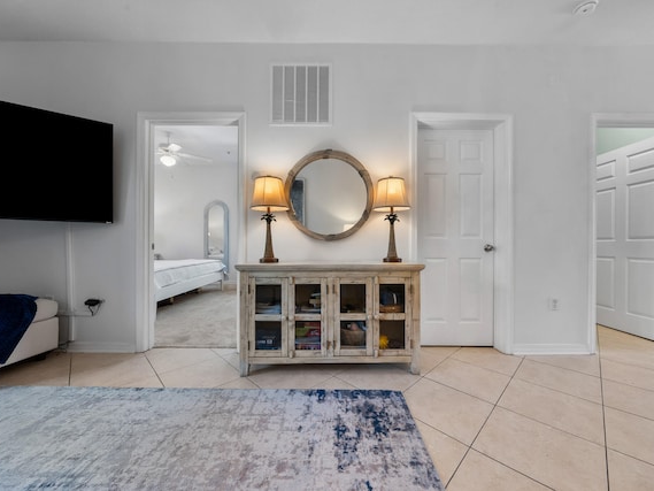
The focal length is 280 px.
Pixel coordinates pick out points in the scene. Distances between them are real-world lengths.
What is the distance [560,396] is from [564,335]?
2.90ft

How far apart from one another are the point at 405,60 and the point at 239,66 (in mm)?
1446

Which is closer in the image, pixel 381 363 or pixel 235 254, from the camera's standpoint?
pixel 381 363

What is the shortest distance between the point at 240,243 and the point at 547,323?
276 centimetres

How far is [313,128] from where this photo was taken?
7.96 ft

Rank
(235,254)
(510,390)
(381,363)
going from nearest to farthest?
(510,390) → (381,363) → (235,254)

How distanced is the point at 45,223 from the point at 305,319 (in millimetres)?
2439

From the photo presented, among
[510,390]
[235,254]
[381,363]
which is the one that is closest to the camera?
[510,390]

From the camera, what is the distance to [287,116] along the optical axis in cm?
243

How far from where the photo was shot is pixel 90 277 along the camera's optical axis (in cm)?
246

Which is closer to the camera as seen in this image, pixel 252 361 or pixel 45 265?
pixel 252 361

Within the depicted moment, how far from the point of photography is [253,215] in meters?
2.42

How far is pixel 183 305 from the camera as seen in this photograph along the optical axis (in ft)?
13.6

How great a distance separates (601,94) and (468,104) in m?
1.16

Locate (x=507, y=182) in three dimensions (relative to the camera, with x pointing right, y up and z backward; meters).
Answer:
(1.58, 0.55, -2.39)

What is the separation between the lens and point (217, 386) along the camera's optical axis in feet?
6.12

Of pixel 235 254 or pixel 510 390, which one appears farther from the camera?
pixel 235 254

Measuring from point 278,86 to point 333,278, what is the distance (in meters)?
1.75

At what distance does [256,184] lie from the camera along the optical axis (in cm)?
220

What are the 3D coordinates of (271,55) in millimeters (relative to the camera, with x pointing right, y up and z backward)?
(-480, 1651, -2425)

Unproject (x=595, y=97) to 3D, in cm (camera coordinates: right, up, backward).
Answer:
(235, 129, -237)

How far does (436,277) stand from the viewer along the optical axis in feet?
8.38

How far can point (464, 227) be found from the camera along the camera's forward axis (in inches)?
100
